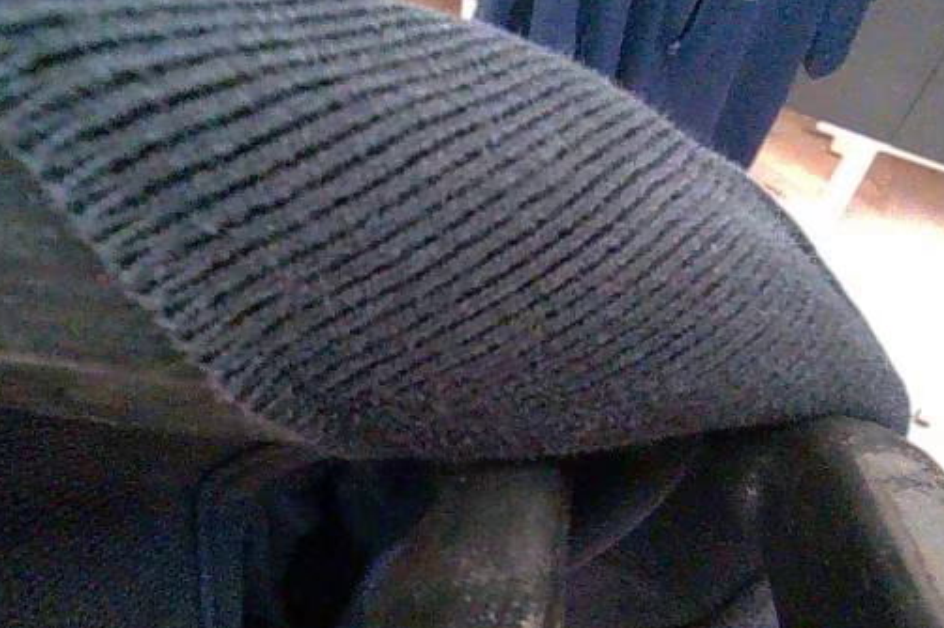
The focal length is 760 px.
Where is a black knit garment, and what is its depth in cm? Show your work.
Location: (422, 241)
Edge pixels: (318, 444), (434, 16)
Apparent size = √((434 − 318)² + (444 − 16)²) = 443 px
Real size ≈ 3.7 cm
Distance from the camera = focal length × real size / apparent size = 760 × 3.7 / 443 = 6.3 cm
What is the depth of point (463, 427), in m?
0.065
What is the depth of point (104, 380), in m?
0.062
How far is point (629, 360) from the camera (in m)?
0.066
